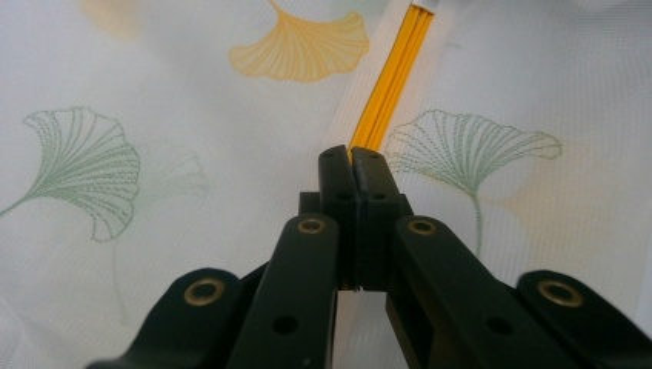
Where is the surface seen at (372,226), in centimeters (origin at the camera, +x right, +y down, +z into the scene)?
(1.0, 0.9, 7.1)

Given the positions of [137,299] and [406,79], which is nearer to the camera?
[137,299]

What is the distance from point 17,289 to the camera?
0.306 feet

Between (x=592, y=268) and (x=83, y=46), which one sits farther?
(x=83, y=46)

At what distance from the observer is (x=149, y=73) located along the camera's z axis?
12.0 cm

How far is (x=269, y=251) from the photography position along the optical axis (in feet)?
0.328

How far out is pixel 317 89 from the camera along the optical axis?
0.120 metres

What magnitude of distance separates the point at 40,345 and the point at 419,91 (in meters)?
0.139

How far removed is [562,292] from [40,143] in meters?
0.146

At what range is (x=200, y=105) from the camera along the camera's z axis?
0.116m

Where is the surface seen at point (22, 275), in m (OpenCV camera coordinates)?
(-0.086, 0.026, 0.094)

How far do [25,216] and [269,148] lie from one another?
7.6cm

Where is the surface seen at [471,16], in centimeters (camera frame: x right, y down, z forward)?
(6.0, -6.8, 13.4)

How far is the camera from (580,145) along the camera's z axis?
0.383 ft

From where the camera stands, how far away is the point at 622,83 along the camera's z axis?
0.125m

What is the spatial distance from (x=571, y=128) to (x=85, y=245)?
0.543 feet

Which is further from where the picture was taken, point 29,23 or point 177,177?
point 29,23

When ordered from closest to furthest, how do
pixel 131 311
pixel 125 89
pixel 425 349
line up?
pixel 425 349 < pixel 131 311 < pixel 125 89

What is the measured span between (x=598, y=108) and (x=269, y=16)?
128mm

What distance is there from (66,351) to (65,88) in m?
0.087

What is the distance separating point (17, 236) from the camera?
9.8 centimetres

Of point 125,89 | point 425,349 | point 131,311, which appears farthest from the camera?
point 125,89

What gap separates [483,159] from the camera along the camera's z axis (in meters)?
0.113
